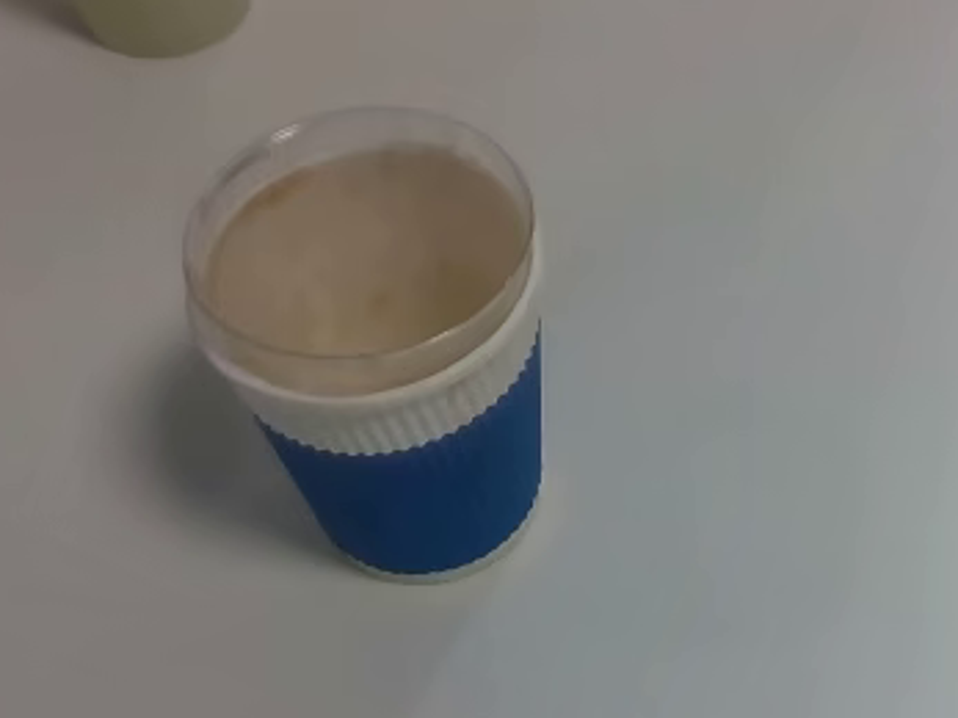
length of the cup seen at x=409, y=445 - 106 millimeters.
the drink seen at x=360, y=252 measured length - 105 millimeters.
